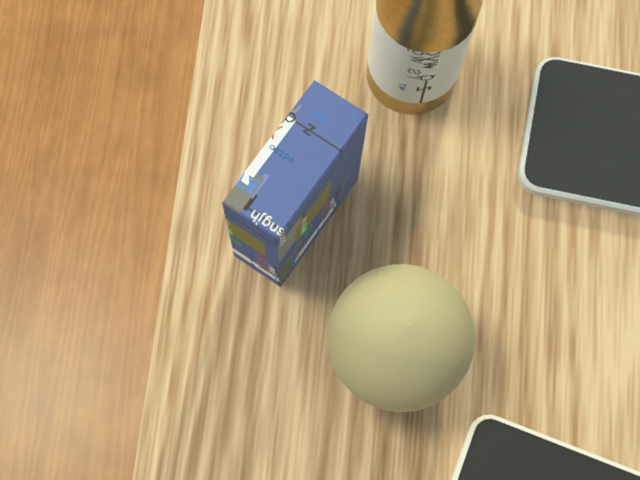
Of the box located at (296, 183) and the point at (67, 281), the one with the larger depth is the point at (67, 281).
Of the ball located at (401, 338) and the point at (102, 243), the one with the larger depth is the point at (102, 243).
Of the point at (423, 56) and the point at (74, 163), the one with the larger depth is the point at (74, 163).
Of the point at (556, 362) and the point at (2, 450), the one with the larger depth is the point at (2, 450).
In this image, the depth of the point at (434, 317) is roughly 0.440 m.
